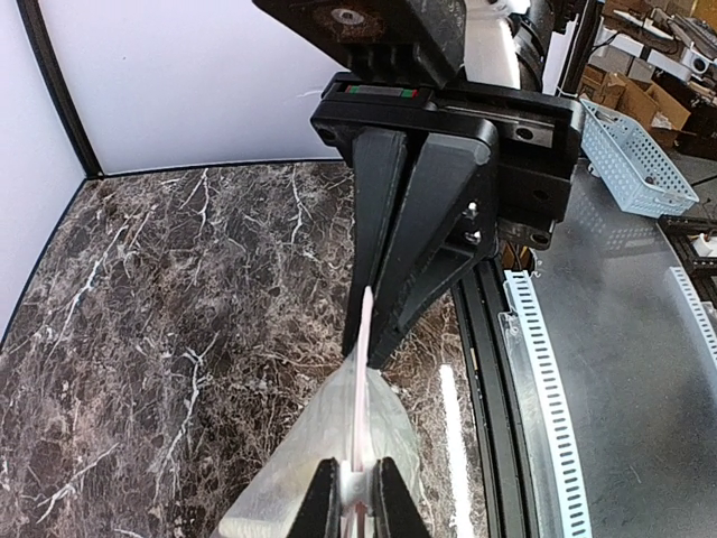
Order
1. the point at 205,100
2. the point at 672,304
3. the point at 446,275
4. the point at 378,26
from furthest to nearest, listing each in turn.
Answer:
the point at 205,100
the point at 672,304
the point at 446,275
the point at 378,26

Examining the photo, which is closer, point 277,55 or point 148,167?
point 277,55

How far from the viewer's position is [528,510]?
0.332 meters

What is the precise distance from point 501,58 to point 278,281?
0.454m

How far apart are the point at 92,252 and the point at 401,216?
2.081ft

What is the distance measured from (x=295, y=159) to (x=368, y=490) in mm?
751

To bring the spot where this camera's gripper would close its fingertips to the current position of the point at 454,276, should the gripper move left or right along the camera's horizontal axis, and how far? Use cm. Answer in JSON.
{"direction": "right", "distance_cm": 3.9}

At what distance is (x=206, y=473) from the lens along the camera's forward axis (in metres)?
0.363

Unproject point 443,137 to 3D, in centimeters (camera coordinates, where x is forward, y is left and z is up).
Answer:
(11.2, -2.9, 4.1)

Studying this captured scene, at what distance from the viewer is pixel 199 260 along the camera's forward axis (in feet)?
1.795

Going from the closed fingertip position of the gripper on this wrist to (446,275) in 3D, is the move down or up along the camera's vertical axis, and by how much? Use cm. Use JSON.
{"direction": "up", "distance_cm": 5.2}

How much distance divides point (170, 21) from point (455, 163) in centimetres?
67.1

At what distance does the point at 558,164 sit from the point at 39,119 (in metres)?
0.845

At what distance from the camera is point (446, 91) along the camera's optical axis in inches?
4.80

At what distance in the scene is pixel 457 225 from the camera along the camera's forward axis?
137 millimetres

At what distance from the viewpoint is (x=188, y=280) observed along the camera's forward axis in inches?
20.63

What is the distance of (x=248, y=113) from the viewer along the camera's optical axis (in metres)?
0.682

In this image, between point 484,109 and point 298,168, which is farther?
point 298,168

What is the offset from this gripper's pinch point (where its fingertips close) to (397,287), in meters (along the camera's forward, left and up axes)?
(0.026, -0.012, 0.049)

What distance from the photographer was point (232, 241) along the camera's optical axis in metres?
0.571

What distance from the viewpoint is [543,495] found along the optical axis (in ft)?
1.113

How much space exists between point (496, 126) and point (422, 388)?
36.8 cm

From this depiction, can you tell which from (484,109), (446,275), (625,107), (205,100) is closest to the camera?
(484,109)

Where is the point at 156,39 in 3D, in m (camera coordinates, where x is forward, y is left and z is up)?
(0.546, 0.347, 0.416)

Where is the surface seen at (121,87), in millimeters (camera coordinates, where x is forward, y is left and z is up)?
(609, 449, 361)

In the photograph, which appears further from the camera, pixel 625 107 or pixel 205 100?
pixel 625 107

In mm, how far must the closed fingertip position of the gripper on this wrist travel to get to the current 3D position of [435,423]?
347
